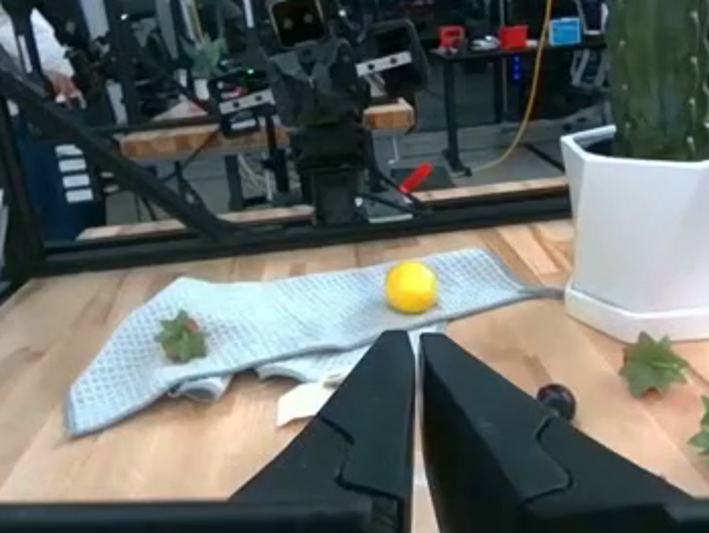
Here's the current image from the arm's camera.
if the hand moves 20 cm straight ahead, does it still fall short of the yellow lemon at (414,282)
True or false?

true

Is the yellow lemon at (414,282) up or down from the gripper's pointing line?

down

